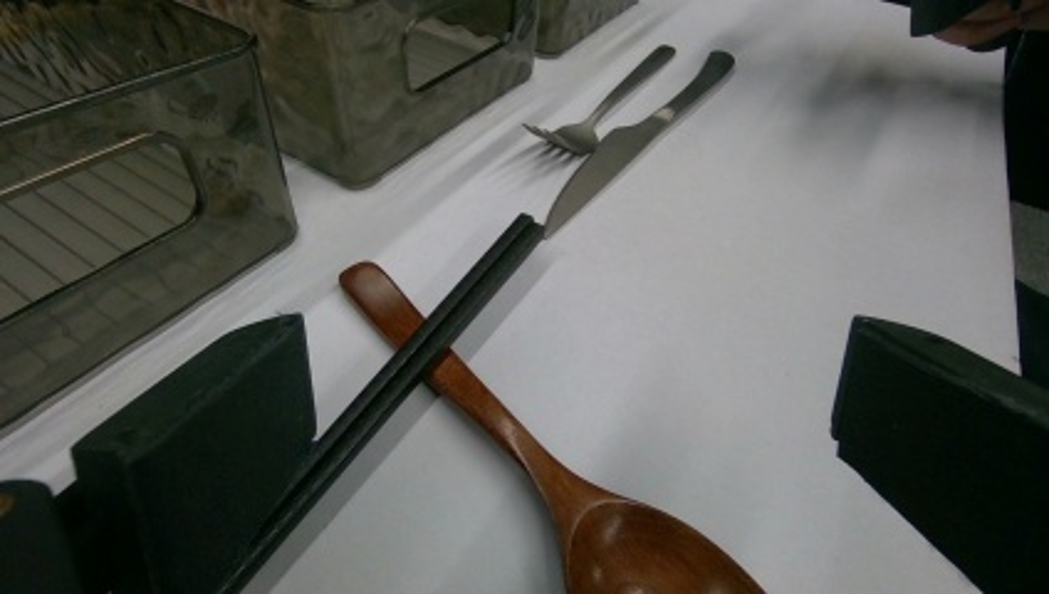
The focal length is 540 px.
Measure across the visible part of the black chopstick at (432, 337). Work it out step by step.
Real size: about 14.2 cm
Endpoints: (248, 551), (532, 221)
Size in the image = sqrt((532 - 248)^2 + (551 - 221)^2) = 435 px
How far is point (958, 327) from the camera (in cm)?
21.8
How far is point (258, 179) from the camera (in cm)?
18.4
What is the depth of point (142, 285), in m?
0.165
